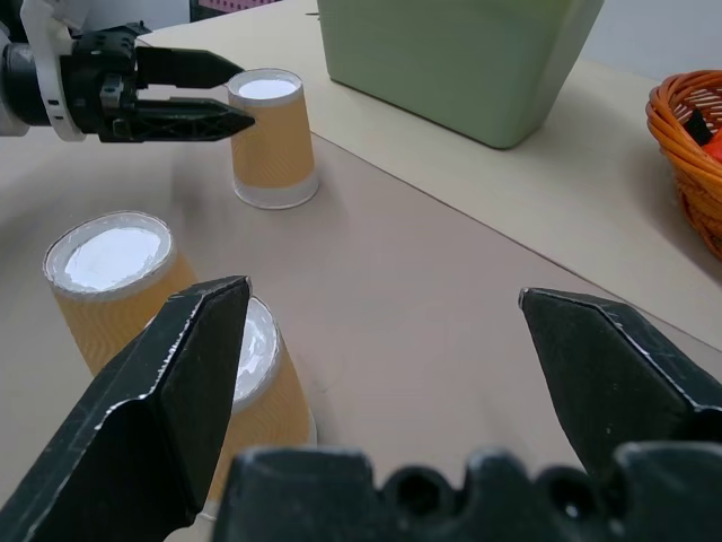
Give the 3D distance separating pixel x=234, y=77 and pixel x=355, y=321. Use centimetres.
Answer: 19.7 cm
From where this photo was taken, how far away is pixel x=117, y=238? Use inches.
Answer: 7.6 in
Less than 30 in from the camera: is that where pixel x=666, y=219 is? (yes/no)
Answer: yes
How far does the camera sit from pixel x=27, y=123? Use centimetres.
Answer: 27.9 cm
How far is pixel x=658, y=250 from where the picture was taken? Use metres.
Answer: 0.332 m
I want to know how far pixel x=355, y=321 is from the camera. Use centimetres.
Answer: 27.7 cm
